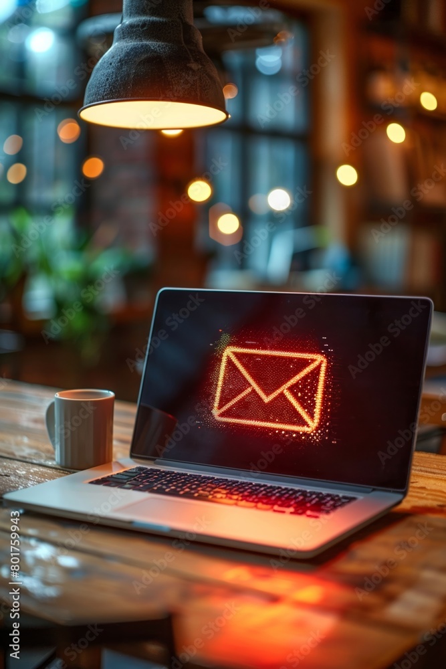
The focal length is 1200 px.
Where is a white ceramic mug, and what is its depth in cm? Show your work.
Pixel: (81, 427)
Edge pixels: (81, 390), (81, 468)
Size in the image = 468 − 390 = 78 px
Real size ≈ 9.2 cm
Distance = focal length × real size / size in the image = 1200 × 9.2 / 78 = 141.5 cm
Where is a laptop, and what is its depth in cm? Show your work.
Pixel: (263, 422)
Edge pixels: (9, 502), (426, 345)
Size in the image = √((426 − 9)² + (502 − 345)²) = 446 px
Real size ≈ 49.5 cm
Distance = focal length × real size / size in the image = 1200 × 49.5 / 446 = 133.2 cm
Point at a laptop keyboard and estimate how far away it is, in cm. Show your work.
Pixel: (227, 491)
Edge pixels: (90, 481), (351, 501)
Size in the image = √((351 − 90)² + (501 − 481)²) = 262 px
Real size ≈ 27.7 cm
Distance = focal length × real size / size in the image = 1200 × 27.7 / 262 = 126.9 cm
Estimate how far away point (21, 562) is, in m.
1.107
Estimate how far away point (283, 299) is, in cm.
138.9
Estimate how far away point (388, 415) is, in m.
1.287
